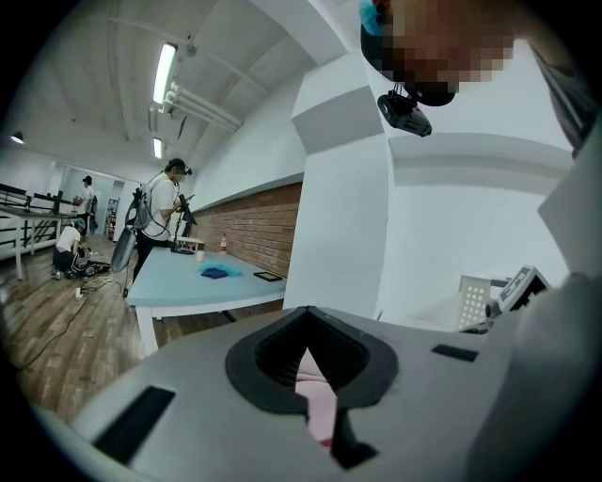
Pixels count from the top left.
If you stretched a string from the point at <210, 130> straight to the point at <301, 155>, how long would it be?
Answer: 113.8 in
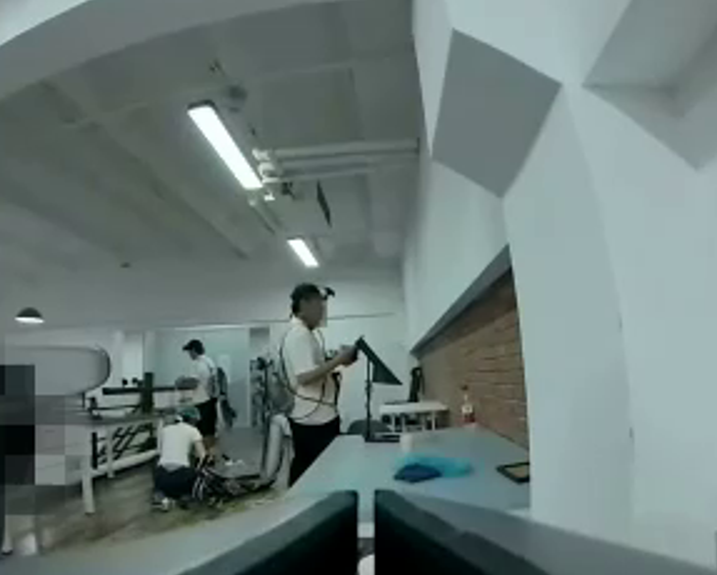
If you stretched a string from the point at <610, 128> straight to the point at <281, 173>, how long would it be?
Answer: 111.4 in
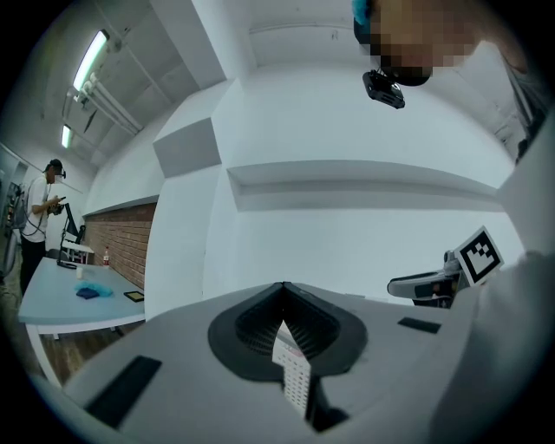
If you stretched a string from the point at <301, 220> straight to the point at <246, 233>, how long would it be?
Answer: 10.3 in
